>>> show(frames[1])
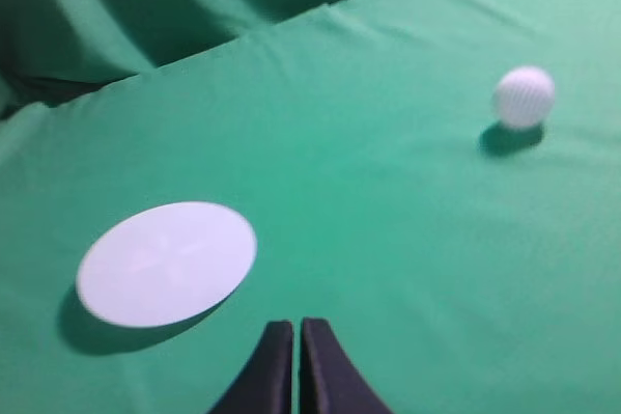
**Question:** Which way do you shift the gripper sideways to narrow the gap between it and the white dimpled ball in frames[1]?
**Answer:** Right

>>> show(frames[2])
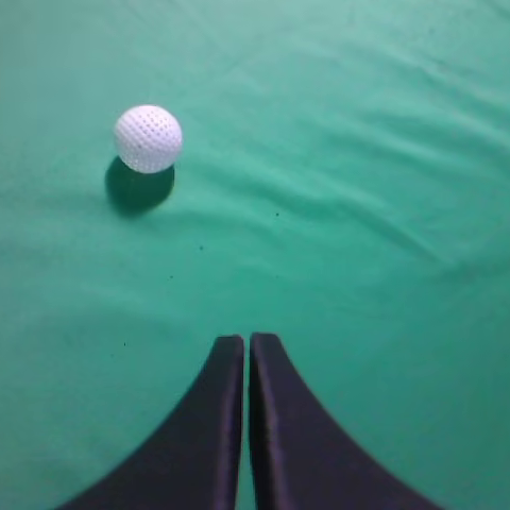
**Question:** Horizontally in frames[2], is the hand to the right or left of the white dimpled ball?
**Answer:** Right

